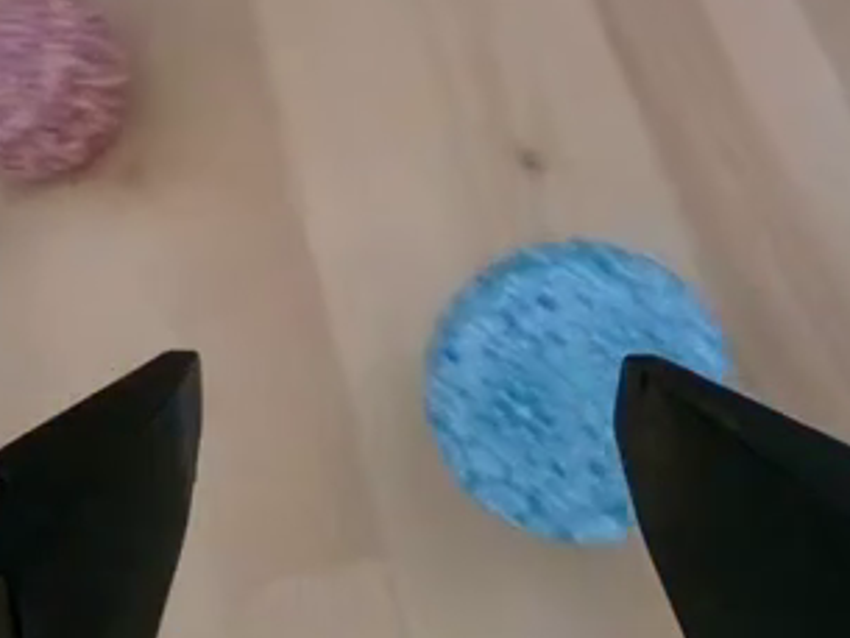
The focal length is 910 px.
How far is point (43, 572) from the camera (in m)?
0.06
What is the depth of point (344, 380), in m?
0.24
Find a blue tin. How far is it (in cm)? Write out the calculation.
Location: (572, 388)
Edges: (482, 503), (642, 255)
Apparent span = √((642 - 482)² + (503 - 255)²) = 295 px
True span ≈ 6.2 cm
Distance from the camera = focal length · true span / apparent span = 910 · 6.2 / 295 = 19.1 cm
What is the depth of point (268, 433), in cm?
24.5
